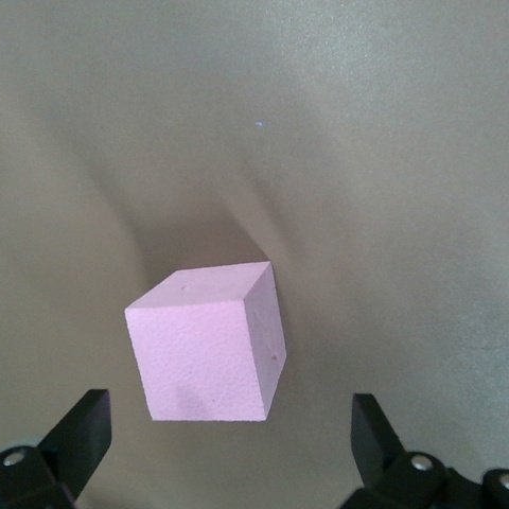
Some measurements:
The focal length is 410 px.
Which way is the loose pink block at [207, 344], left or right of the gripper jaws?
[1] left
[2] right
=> 1
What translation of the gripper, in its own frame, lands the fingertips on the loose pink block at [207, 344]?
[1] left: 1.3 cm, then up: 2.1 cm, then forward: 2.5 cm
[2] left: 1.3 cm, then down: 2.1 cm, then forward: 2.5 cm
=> 1
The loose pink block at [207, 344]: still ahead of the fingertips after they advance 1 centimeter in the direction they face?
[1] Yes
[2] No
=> 1
